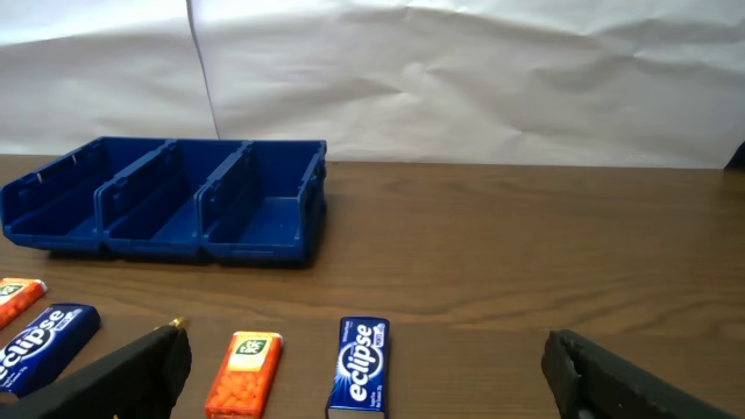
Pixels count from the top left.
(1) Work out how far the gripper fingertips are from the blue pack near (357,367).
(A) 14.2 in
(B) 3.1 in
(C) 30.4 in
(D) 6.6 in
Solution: D
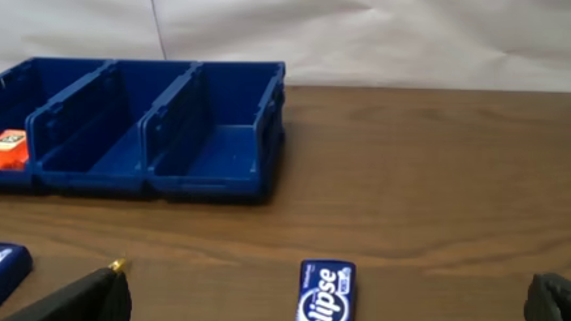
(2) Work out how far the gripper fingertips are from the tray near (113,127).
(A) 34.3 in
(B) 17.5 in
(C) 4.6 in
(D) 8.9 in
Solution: B
